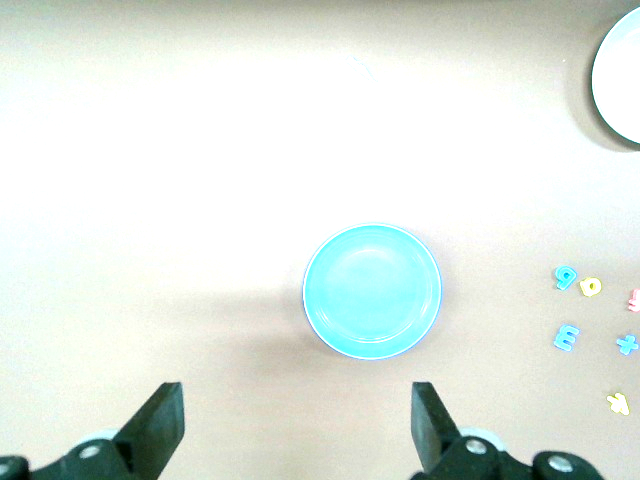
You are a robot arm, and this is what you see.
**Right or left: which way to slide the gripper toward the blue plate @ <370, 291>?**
right

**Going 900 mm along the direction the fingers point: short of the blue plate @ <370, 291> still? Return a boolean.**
false

